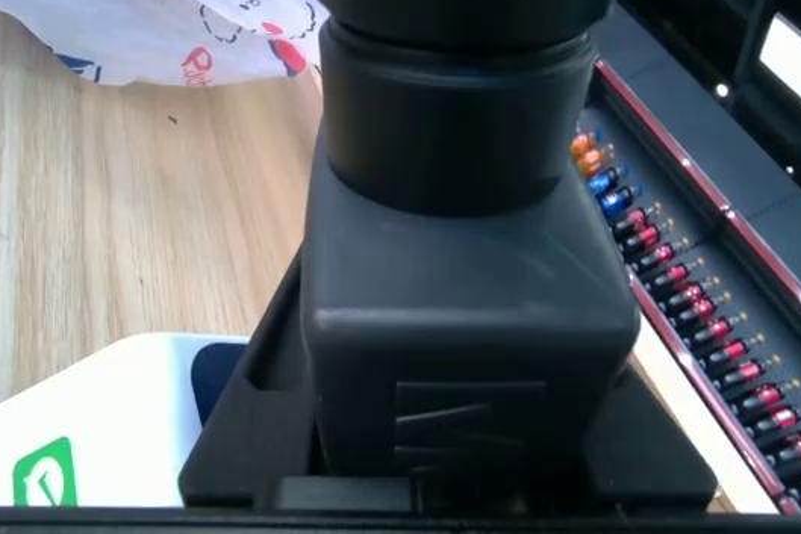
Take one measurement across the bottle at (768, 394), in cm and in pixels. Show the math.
True size ≈ 20.1 cm
Edges: (732, 409), (798, 382)
Size in pixels = √((798 − 732)² + (409 − 382)²) = 71 px
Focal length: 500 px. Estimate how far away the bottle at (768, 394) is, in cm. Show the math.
Distance from the camera = focal length × true size ÷ size in pixels = 500 × 20.1 ÷ 71 = 141.5 cm
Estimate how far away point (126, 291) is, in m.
0.189
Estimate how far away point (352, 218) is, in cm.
6.4
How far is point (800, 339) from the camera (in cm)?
144.4
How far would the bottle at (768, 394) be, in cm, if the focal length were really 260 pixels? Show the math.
Distance from the camera = focal length × true size ÷ size in pixels = 260 × 20.1 ÷ 71 = 73.6 cm
